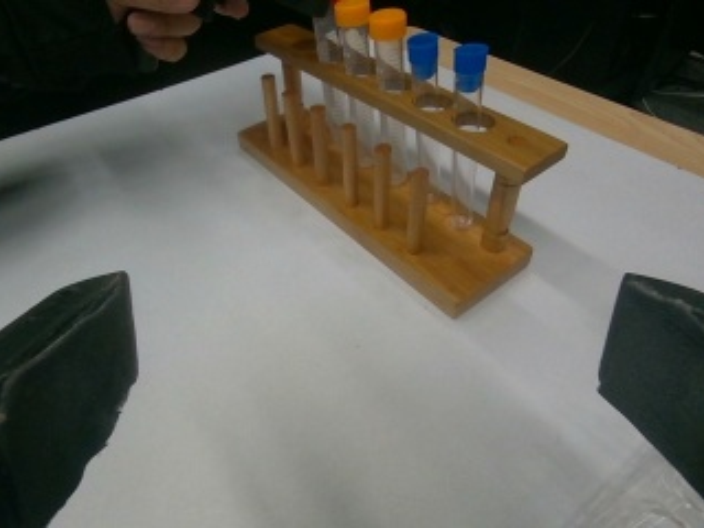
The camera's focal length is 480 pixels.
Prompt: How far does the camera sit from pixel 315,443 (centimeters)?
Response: 22.2cm.

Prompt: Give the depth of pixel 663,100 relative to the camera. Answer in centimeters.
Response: 166.3cm.

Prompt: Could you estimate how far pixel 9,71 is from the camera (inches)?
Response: 11.3in.

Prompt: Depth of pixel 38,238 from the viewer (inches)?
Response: 12.8in.

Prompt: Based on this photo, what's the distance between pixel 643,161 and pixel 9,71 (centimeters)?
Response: 45.0cm.

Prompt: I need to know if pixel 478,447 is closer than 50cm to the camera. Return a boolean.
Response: True

